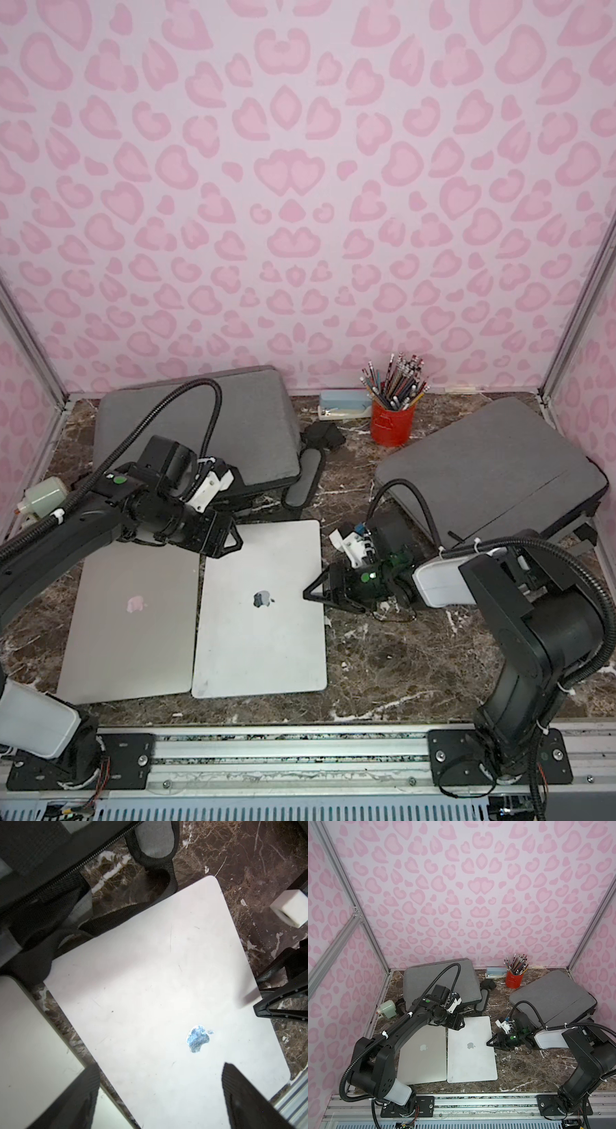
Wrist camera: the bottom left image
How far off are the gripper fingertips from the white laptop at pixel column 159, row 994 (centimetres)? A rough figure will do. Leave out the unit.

10

